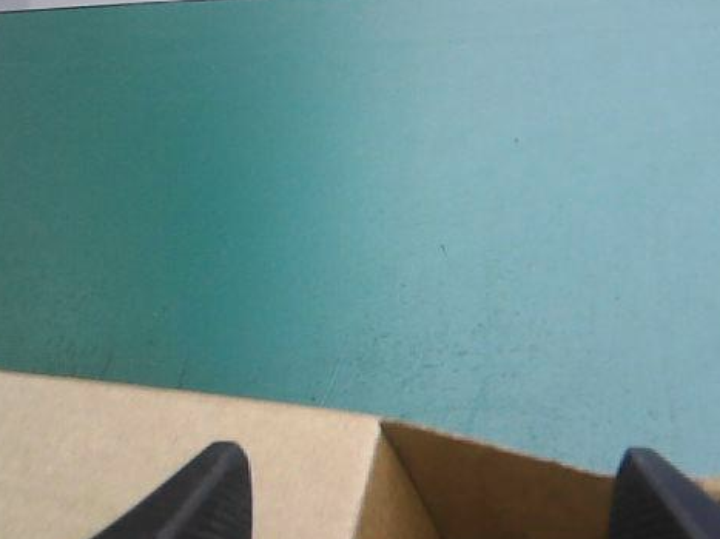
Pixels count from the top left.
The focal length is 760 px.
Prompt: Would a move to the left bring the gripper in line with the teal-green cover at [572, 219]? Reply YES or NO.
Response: NO

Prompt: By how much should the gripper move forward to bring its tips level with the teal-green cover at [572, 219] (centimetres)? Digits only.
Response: 34

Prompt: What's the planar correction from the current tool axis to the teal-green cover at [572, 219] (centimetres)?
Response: 9 right, 4 down

